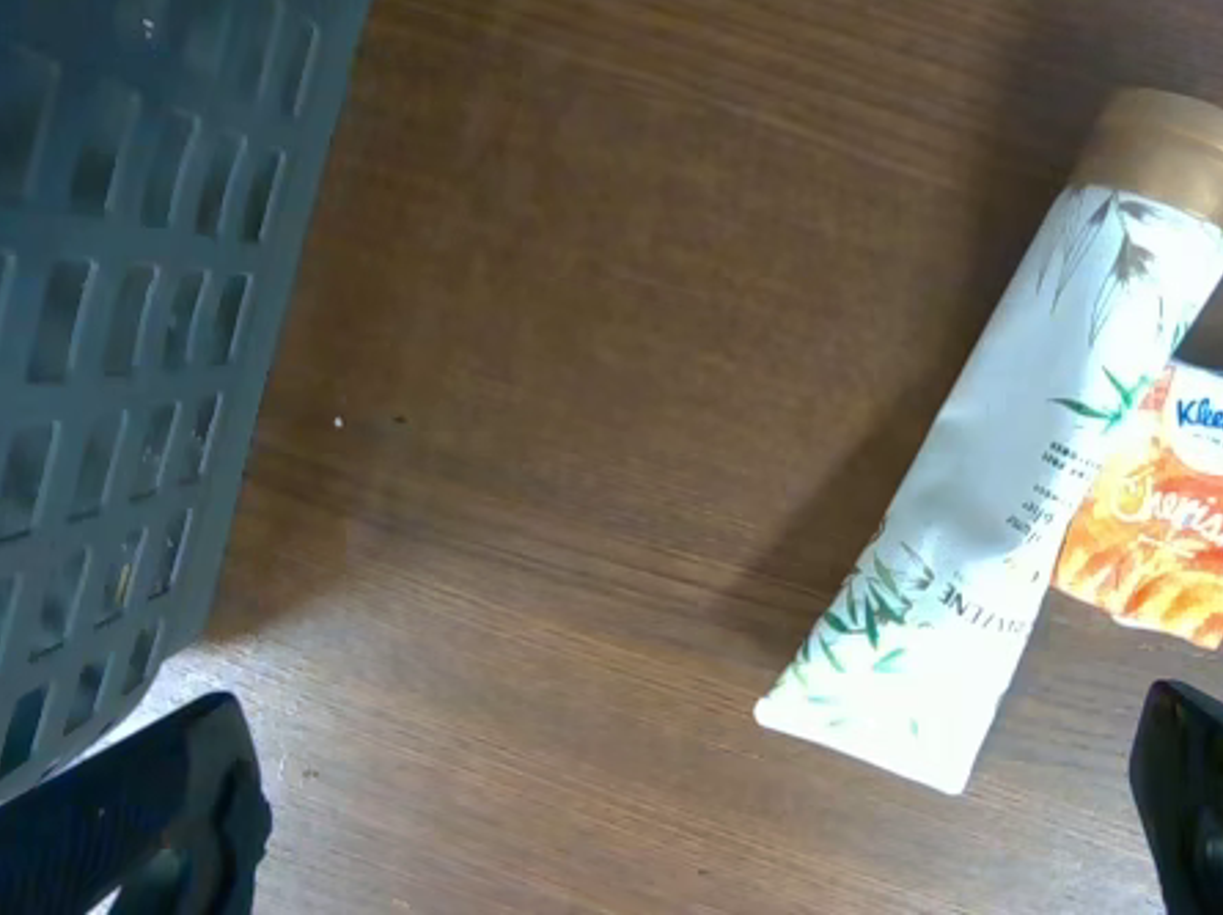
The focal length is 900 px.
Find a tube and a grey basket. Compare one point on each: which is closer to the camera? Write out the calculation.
Tube: pixel (891, 685), depth ~ 26.4 cm
Grey basket: pixel (83, 75), depth ~ 17.3 cm
Comparison: 17.3 < 26.4
Closer: grey basket
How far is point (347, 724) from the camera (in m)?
0.314
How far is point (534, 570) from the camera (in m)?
0.304
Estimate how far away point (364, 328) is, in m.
0.304
